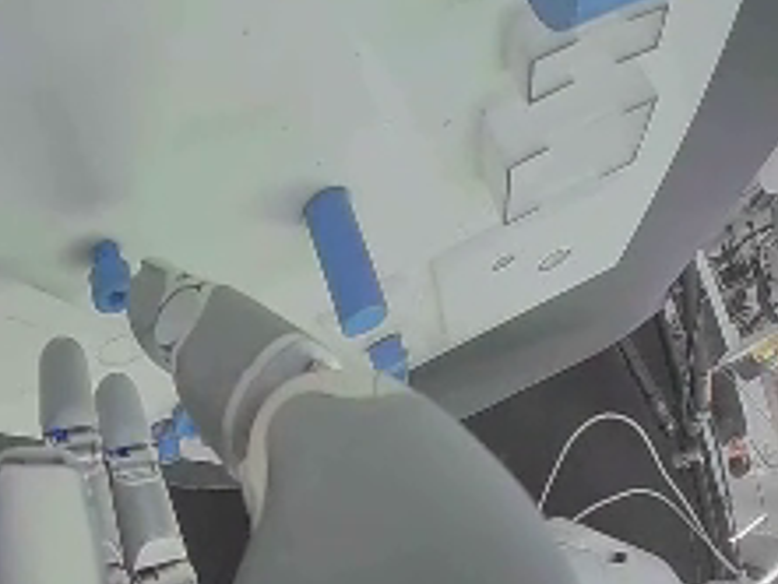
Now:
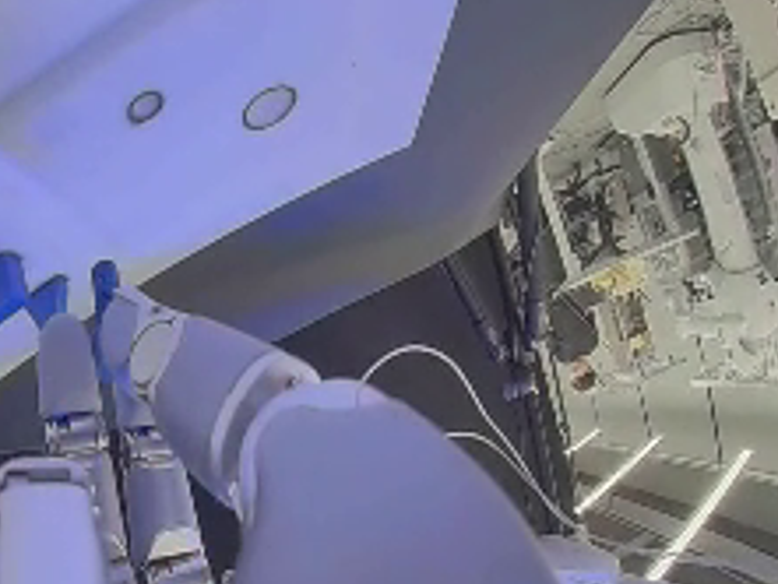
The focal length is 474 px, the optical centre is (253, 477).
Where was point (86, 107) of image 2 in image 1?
[474, 256]
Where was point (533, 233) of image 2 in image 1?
[696, 306]
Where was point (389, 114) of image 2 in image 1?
[605, 249]
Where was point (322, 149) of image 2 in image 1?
[564, 273]
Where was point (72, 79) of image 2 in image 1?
[476, 243]
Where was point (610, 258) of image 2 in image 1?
[770, 326]
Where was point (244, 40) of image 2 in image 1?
[551, 225]
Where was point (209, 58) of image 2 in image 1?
[534, 234]
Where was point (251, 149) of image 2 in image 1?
[530, 277]
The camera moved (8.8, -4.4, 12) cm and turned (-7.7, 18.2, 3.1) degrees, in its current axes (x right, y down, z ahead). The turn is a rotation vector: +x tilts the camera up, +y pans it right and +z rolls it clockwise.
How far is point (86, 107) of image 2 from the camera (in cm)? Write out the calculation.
Match in image 1: (474, 256)
Lens distortion: too large to triangulate
Depth by eye ≈ 11.9 cm
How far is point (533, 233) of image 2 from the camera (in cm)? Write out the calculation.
Match in image 1: (696, 306)
Lens distortion: too large to triangulate
Depth by eye ≈ 56.6 cm
